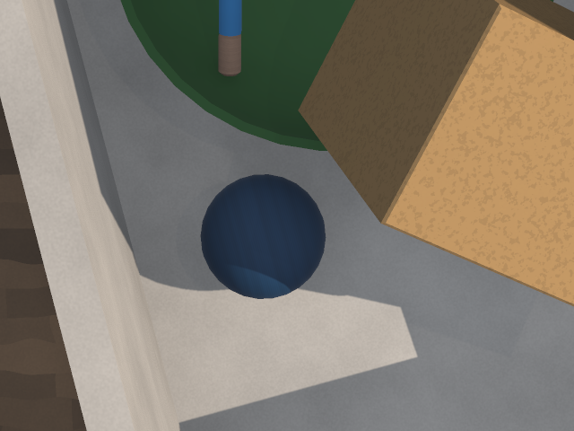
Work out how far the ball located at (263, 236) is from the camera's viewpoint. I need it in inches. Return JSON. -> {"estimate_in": 22.6}
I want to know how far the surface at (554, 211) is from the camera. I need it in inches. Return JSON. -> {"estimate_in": 19.1}
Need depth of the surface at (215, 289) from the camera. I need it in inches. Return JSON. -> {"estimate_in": 24.1}
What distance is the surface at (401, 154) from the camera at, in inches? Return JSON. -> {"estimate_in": 19.0}
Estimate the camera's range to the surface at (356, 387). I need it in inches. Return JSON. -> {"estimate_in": 23.9}
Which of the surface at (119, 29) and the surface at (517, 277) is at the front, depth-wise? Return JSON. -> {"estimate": "surface at (517, 277)"}
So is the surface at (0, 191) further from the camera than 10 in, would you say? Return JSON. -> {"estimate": true}
